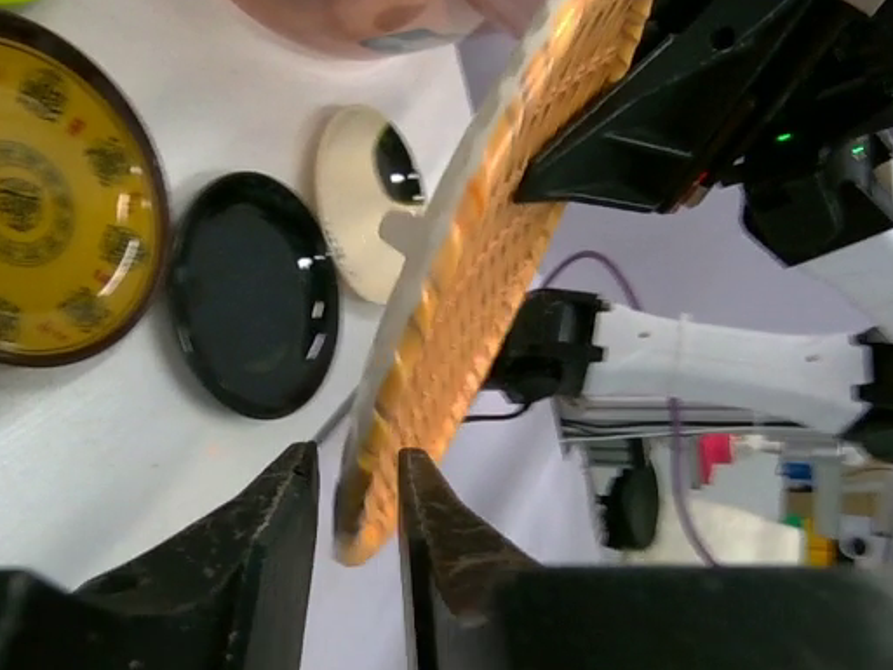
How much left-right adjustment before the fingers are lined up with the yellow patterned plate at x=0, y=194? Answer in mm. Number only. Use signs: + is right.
-162
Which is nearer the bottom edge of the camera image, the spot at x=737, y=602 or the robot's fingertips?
The spot at x=737, y=602
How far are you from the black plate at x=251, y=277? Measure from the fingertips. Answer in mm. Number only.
295
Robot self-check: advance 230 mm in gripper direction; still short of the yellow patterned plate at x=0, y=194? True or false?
False
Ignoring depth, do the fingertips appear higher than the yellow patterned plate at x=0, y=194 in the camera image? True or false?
False
